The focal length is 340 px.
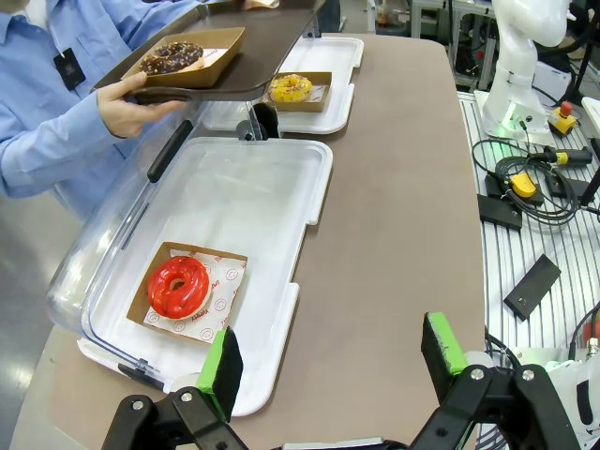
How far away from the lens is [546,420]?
63 mm

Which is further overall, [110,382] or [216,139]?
[216,139]

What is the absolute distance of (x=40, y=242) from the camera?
1.77 m

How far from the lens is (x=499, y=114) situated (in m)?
0.80

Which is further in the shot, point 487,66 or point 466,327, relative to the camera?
point 487,66

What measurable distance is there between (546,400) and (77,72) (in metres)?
0.68

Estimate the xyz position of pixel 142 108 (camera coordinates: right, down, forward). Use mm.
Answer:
(-196, -152, 377)

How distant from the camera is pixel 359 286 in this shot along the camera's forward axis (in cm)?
44.6

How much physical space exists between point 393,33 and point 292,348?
2560 mm

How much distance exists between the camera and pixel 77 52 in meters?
0.45

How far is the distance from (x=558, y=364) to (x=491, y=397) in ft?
1.80

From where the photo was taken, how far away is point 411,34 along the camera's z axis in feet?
7.20

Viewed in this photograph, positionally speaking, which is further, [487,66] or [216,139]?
[487,66]

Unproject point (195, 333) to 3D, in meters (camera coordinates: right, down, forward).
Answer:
(-0.137, 0.137, 0.421)

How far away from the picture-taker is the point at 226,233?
1.688ft

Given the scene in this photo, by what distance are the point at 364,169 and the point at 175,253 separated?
34.0cm

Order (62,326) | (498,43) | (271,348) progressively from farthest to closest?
(498,43) → (271,348) → (62,326)

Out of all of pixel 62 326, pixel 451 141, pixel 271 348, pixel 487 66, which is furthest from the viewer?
pixel 487 66

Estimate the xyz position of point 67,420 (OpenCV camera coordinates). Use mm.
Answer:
(-337, 278, 355)

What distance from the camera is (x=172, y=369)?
0.39 metres

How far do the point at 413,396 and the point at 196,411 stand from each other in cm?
34.5

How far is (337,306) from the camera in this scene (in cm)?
43.3

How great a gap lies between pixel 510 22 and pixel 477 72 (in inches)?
73.49
